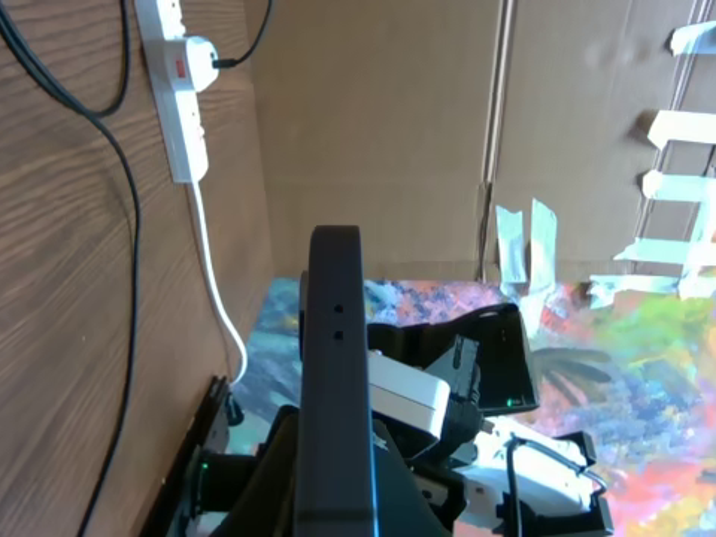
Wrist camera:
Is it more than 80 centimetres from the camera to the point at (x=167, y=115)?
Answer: No
